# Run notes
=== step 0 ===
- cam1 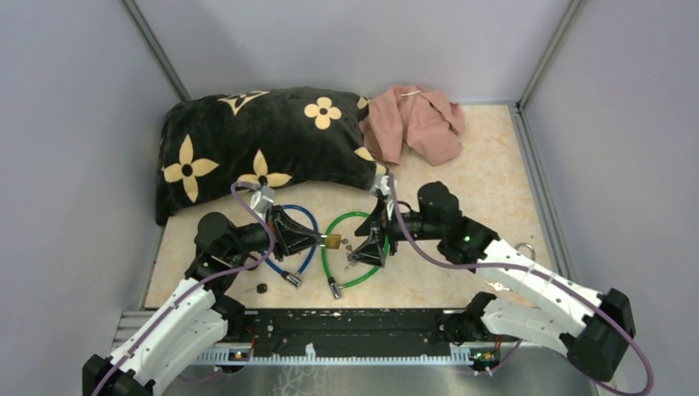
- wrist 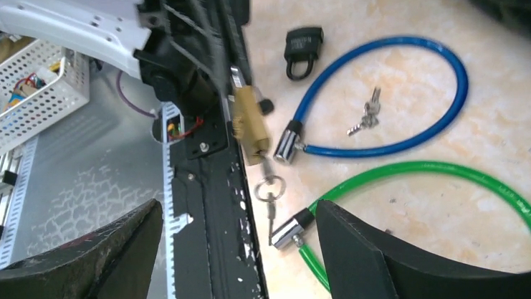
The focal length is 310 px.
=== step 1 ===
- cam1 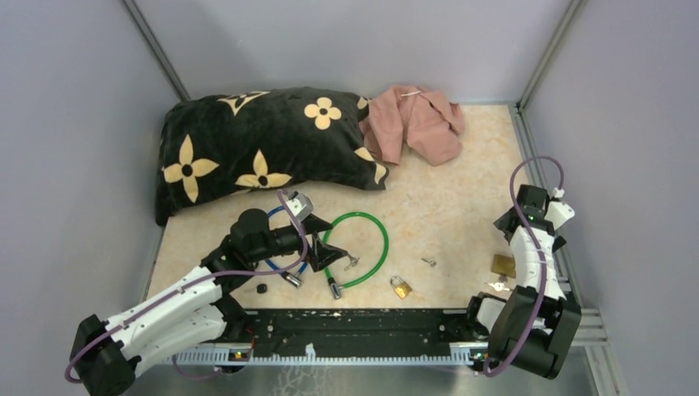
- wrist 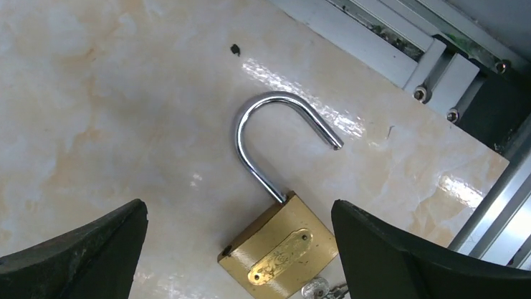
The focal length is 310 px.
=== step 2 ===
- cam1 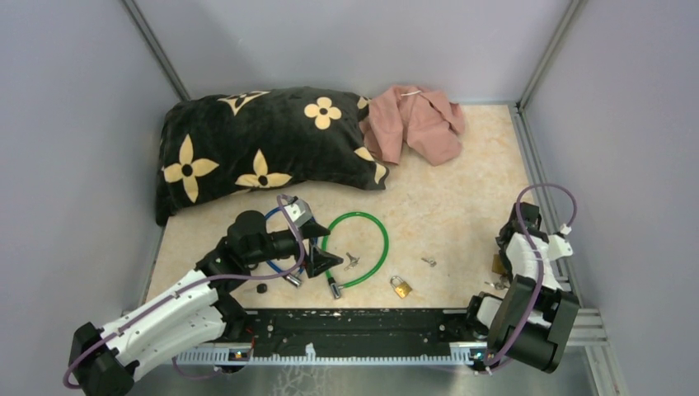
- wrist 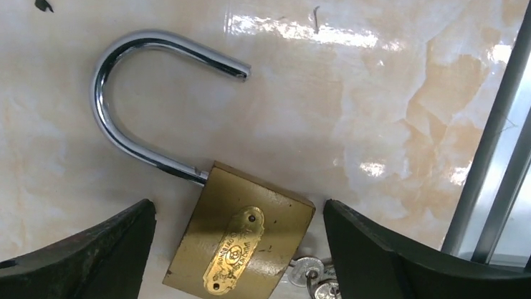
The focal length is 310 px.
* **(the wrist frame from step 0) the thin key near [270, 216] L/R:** right
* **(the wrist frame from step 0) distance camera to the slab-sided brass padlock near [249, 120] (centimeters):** 15
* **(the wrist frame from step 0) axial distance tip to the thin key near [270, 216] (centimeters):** 12
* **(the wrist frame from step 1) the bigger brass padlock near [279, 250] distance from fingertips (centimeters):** 6
